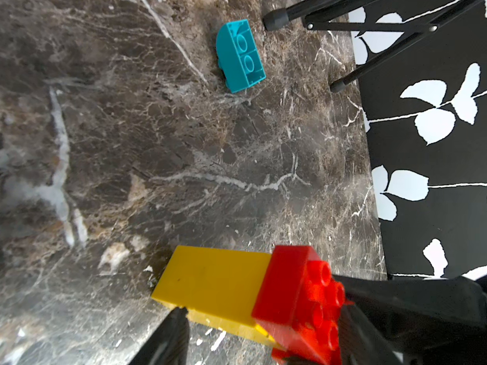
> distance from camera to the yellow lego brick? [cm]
approximately 13.5 cm
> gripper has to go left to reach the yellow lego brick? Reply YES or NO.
YES
